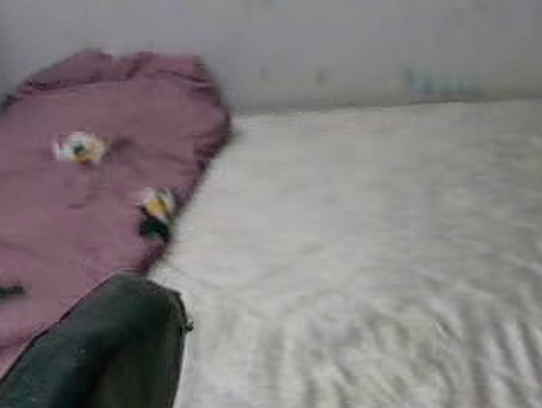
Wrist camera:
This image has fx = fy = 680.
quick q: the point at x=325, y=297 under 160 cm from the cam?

Yes

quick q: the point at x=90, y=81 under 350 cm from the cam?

Yes

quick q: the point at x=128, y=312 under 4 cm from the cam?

No

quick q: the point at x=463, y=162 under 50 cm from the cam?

No

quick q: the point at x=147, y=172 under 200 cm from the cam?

Yes

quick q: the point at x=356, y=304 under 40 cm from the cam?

No

